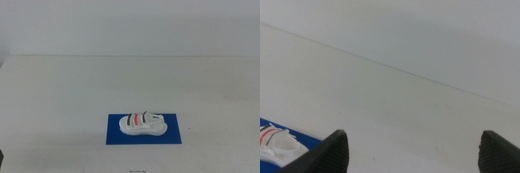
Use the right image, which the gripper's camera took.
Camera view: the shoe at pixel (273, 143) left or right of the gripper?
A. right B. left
B. left
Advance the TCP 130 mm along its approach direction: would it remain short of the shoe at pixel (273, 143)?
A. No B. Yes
B. Yes
